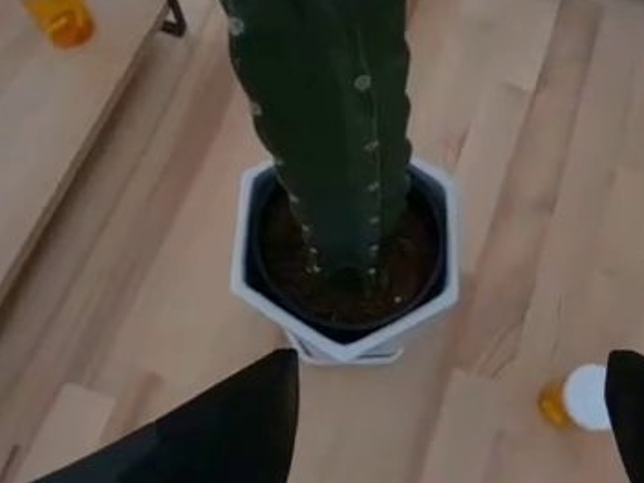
Please identify which of point (6, 150) and point (438, 207) is nearest the camera.
Answer:
point (438, 207)
Under 800 millimeters from the camera, point (472, 107)? Answer yes or no.
Answer:
yes
How far is point (11, 306) from where the picture was taken (mm)? Just the number.
Answer:
482
Give the depth of point (193, 59) relative to the camera. Use mm. Just the number.
Answer:
553
I'm wondering how far point (472, 107) is from point (193, 59). Use mm. Just the number.
Answer:
253
If you stretched a string from point (11, 306) straight to point (524, 247), how long would it be (mm)? Just the number.
Answer:
409
